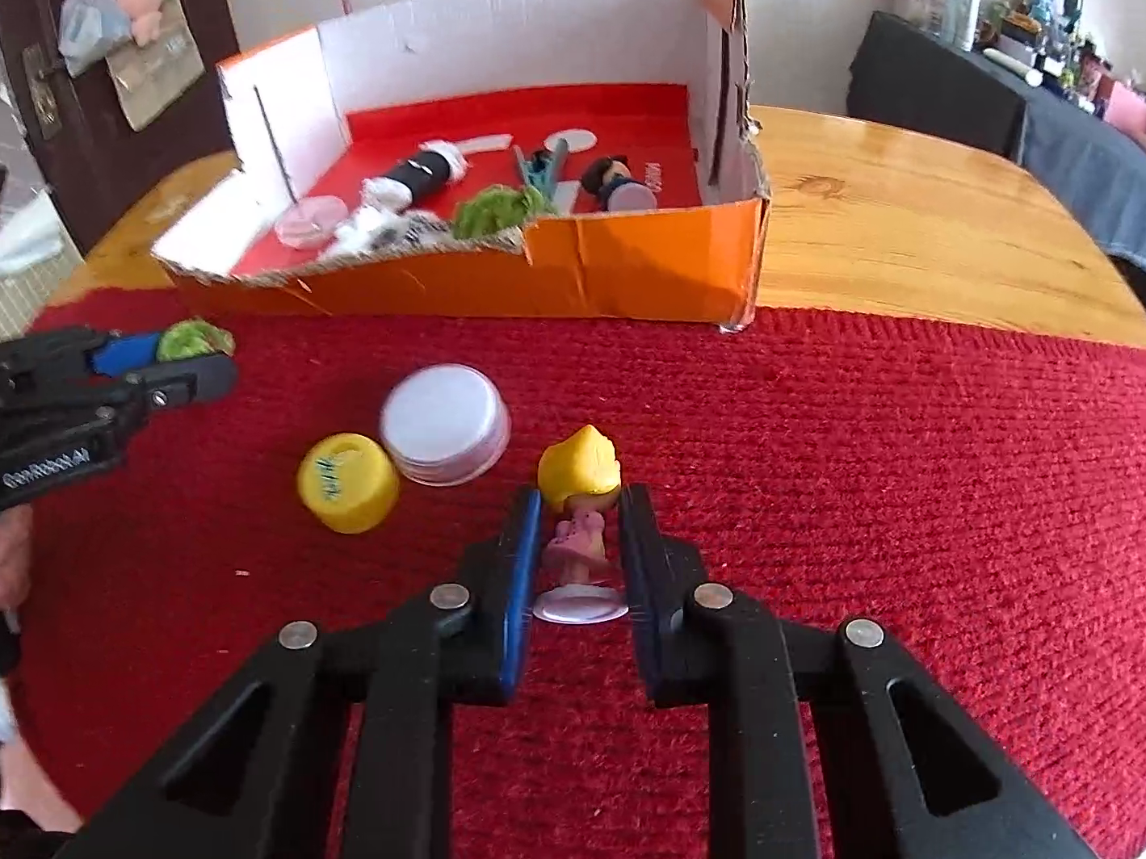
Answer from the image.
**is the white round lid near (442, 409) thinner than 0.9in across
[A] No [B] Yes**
[A]

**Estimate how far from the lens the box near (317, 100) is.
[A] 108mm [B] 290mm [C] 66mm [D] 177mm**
[B]

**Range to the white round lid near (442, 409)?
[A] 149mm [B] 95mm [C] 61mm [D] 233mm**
[A]

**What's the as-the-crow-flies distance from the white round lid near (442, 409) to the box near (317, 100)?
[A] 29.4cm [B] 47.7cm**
[A]

